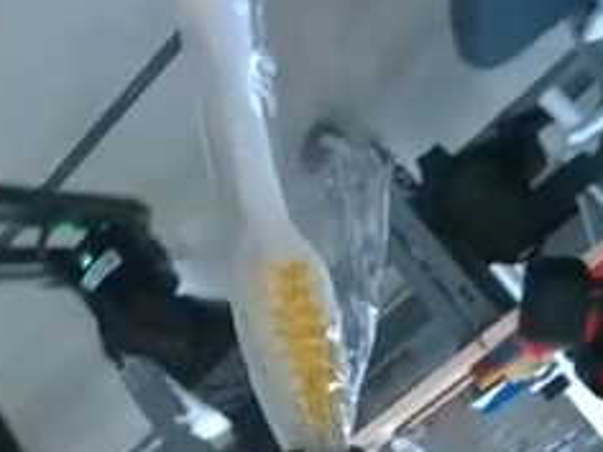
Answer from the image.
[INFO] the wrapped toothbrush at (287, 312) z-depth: 0.3 ft
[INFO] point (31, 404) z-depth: 10.3 ft
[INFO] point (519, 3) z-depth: 5.5 ft
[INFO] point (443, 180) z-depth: 9.8 ft
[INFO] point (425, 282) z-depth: 9.7 ft
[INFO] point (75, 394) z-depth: 10.7 ft
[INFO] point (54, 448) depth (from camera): 11.5 ft
